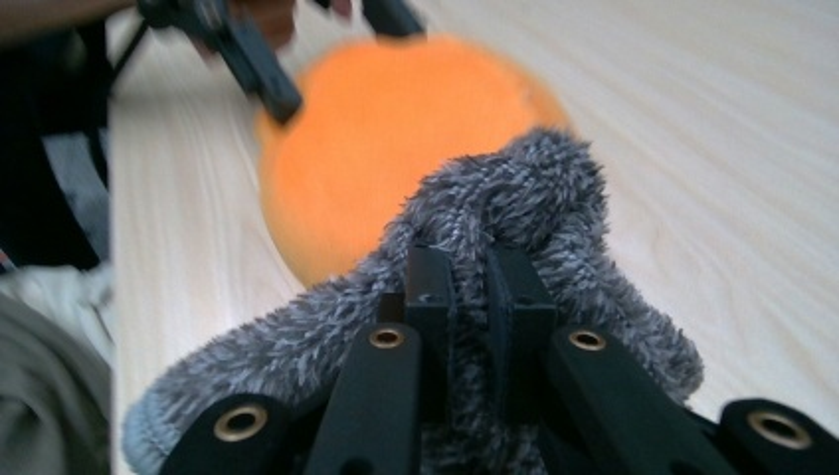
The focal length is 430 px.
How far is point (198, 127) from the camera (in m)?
0.295
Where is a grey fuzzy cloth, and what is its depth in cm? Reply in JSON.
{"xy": [517, 196], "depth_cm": 9.1}
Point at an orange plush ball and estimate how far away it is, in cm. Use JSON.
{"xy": [418, 101], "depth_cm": 14.5}
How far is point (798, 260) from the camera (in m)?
0.193
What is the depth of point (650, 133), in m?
0.257
